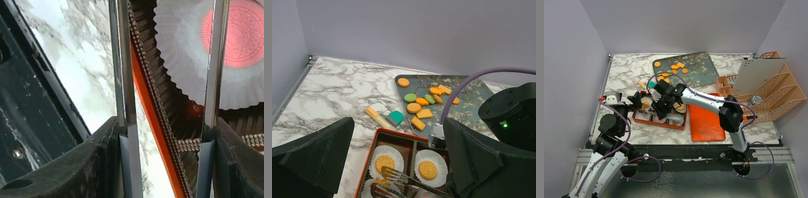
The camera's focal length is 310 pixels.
- distance camera to the pink cookie at (x=238, y=33): 18 cm
- distance camera to pixel (x=60, y=86): 29 cm
- distance camera to the white paper cups at (x=188, y=25): 20 cm
- distance camera to pixel (x=83, y=94): 28 cm
